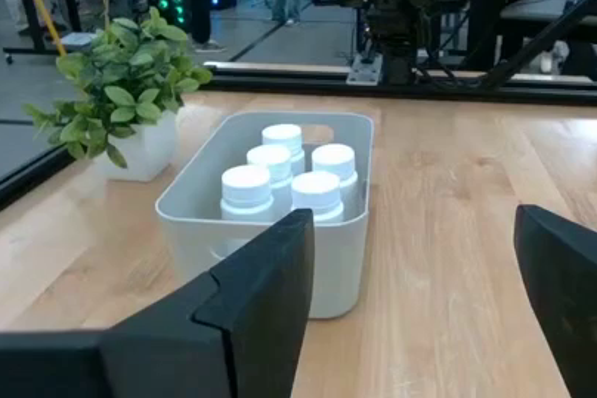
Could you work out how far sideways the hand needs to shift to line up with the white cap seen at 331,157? Should be 4.1 cm to the left.
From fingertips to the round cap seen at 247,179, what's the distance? 26.6 cm.
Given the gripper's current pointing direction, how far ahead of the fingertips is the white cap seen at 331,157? Roughly 26.8 cm ahead of the tips.
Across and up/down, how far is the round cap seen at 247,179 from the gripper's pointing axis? Go 10.0 cm to the left and 9.5 cm down.
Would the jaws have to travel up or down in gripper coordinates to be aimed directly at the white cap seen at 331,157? The gripper should go down.
